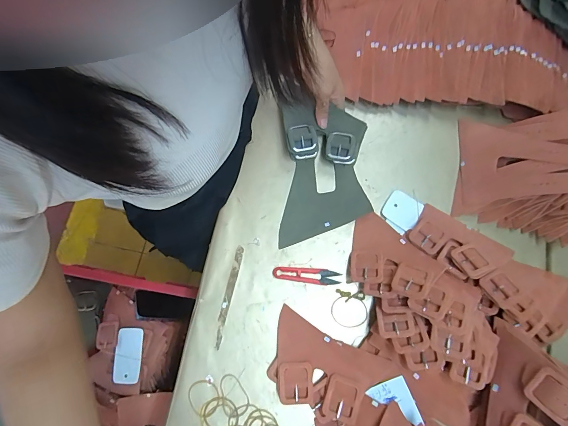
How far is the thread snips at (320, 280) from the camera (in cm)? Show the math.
Edge pixels: (272, 270), (340, 276)
Actual size ≈ 10.3 cm
Apparent size = √((340 - 272)² + (276 - 270)²) = 68 px
Focal length ≈ 320 px
Depth = focal length · actual size / apparent size = 320 · 10.3 / 68 = 48.5 cm
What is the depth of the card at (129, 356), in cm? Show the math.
Edge pixels: (131, 327), (124, 384)
Actual size ≈ 11.6 cm
Apparent size = √((131 - 124)² + (384 - 327)²) = 57 px
Depth = focal length · actual size / apparent size = 320 · 11.6 / 57 = 65.1 cm
